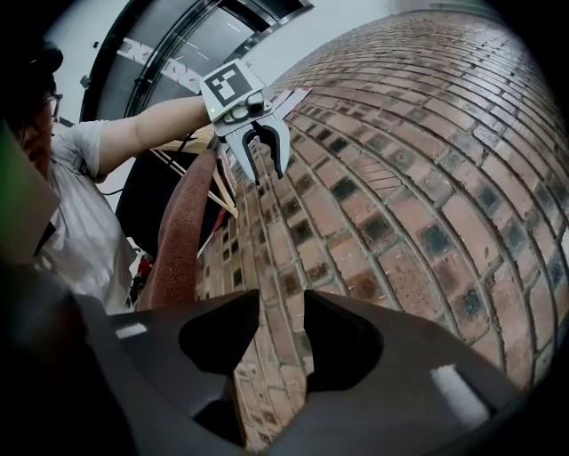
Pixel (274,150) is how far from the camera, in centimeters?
About 21.6 cm from the camera.
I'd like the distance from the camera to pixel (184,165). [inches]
15.7 in or so.
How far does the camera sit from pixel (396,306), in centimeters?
13.5 cm or so.
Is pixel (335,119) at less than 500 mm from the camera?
Yep.
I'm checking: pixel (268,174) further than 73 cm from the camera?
Nope.
